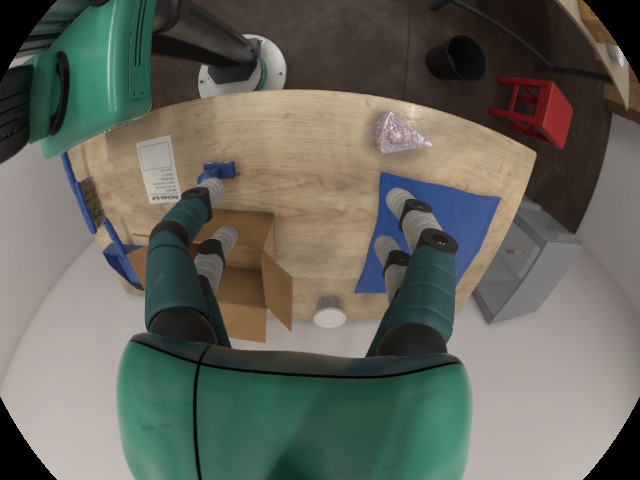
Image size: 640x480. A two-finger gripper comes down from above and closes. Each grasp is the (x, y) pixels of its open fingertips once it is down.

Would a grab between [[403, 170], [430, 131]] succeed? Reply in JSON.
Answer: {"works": false, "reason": "slips"}

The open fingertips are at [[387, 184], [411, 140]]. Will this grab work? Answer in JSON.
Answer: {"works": false, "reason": "finger_hits_object"}

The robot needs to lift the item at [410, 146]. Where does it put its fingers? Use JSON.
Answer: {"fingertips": [[386, 159], [412, 121]]}

